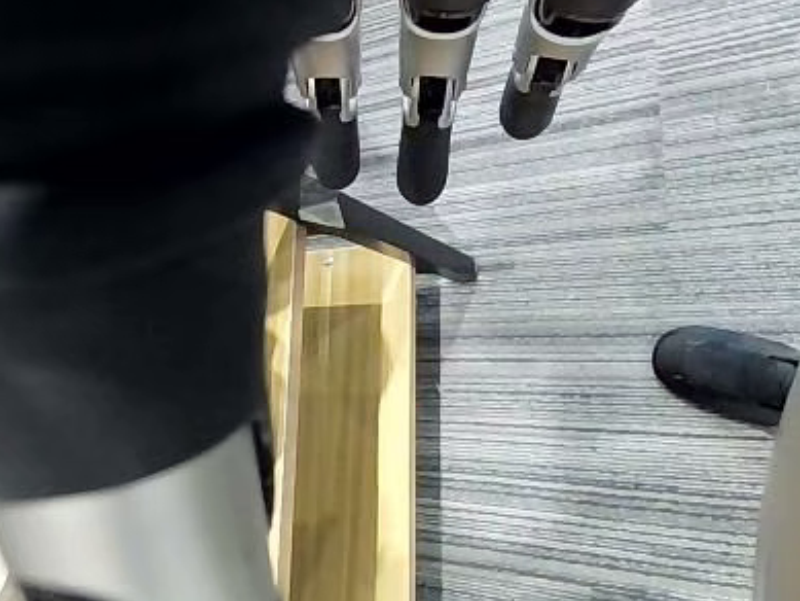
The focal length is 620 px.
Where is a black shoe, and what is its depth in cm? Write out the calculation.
Location: (731, 373)
Edge pixels: (708, 408), (734, 332)
Size in pixels = sqrt((734 - 708)**2 + (408 - 332)**2) = 80 px
Actual size ~ 6.5 cm
Distance = focal length * actual size / size in pixels = 620 * 6.5 / 80 = 50.4 cm
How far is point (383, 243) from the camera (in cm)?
49.5
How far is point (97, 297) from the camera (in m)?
0.05
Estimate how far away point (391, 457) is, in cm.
53.6
